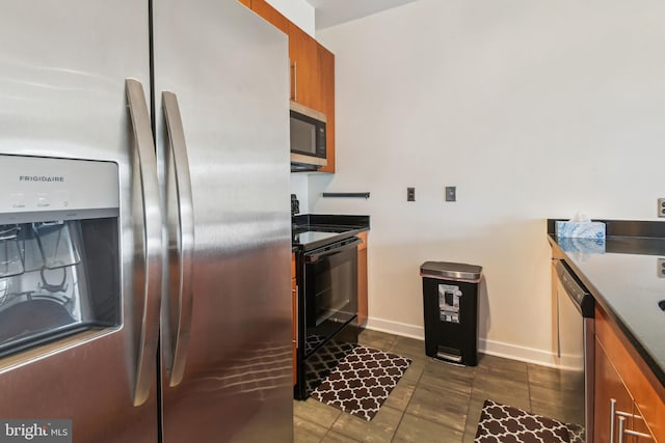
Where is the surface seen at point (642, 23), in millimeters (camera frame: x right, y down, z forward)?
(1787, -1143, 1963)

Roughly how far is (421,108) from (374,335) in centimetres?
181

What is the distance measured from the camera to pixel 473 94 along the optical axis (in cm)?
239

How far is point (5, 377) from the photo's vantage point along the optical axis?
21.0 inches

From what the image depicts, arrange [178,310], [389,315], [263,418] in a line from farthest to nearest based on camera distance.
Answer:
[389,315] > [263,418] > [178,310]

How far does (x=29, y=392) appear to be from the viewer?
0.56 meters

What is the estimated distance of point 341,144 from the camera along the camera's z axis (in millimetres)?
2879

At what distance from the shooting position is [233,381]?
0.98m

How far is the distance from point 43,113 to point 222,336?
64cm

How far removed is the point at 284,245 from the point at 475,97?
6.28 feet

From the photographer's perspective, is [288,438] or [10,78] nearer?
[10,78]

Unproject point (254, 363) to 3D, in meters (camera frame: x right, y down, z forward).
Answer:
(-0.25, 0.45, 1.07)

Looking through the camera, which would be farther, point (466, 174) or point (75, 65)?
point (466, 174)

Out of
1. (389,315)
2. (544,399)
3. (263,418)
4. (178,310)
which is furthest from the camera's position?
(389,315)

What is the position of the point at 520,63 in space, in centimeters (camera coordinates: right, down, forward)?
(124, -104, 224)

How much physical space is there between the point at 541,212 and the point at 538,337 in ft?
2.79

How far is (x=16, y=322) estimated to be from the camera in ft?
1.98

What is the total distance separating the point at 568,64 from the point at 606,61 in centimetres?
19

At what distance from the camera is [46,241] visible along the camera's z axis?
63 centimetres

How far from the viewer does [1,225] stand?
56 cm

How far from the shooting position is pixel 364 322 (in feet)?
9.48

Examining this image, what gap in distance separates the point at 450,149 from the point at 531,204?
0.66m

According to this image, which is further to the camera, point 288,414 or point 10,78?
point 288,414
